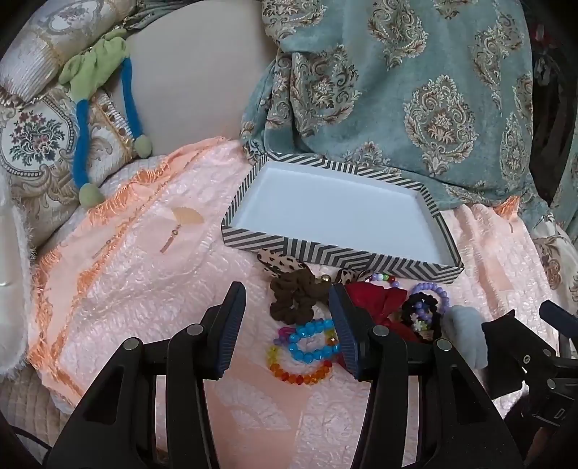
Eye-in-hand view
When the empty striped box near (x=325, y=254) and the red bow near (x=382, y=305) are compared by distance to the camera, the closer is the red bow.
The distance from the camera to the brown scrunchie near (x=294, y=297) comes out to 20.6 cm.
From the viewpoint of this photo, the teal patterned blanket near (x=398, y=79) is 36.9 cm away.
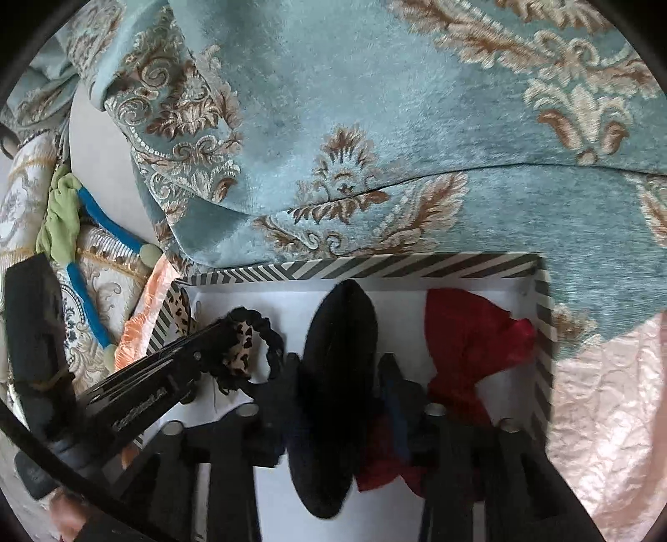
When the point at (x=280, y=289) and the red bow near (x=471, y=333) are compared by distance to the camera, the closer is the red bow near (x=471, y=333).
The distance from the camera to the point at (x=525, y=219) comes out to 11.1 cm.
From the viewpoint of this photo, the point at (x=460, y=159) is 12.2 cm away.
